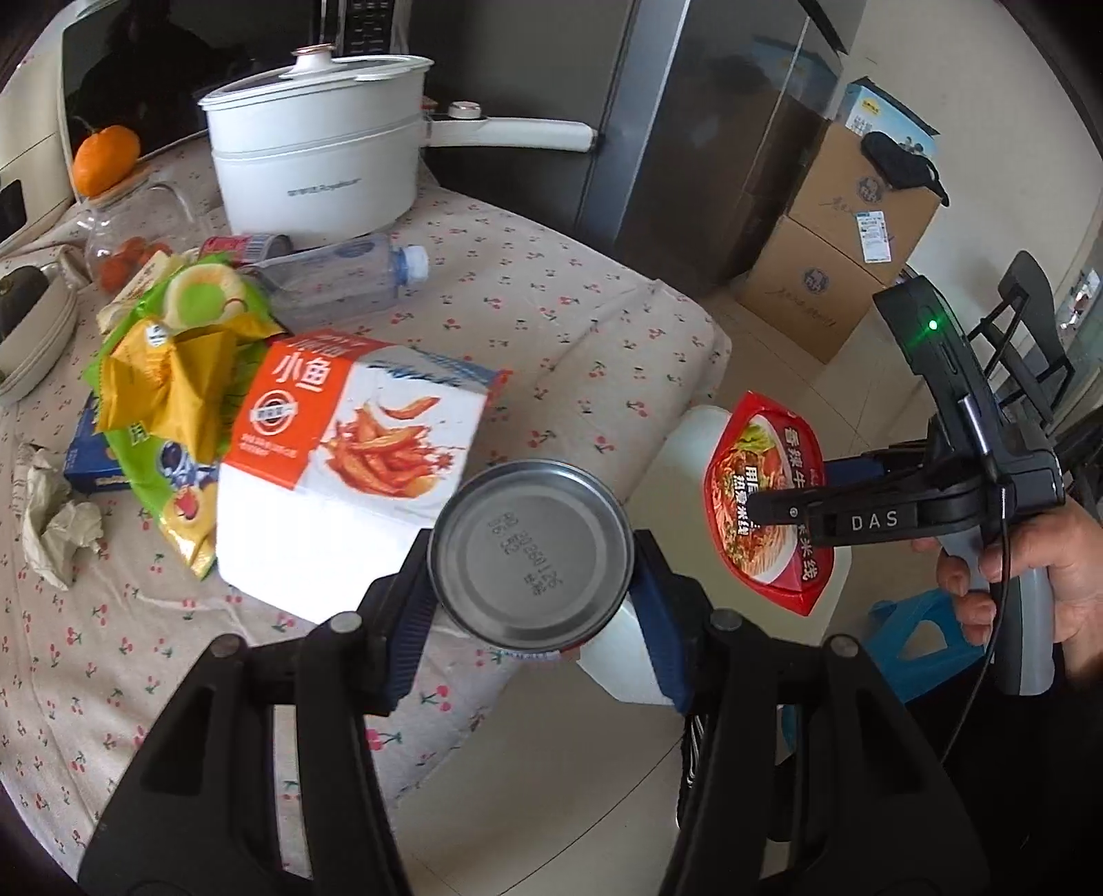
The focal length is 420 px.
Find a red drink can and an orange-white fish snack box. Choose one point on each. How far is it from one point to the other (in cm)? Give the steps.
Red drink can: at (531, 555), depth ≈ 9.9 cm
Orange-white fish snack box: at (344, 469), depth ≈ 17.6 cm
Offset across the image ≈ 8.5 cm
Depth offset = 17.6 − 9.9 = 7.7 cm
Distance = √(offset across the image² + depth offset²) = √(8.5² + 7.7²) = 11.5 cm
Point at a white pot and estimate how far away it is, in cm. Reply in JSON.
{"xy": [318, 165], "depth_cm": 26.3}
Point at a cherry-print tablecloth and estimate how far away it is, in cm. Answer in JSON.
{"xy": [551, 290], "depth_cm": 35.4}
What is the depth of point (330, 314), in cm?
27.8
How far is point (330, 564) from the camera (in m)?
0.170
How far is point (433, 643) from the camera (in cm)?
18.0
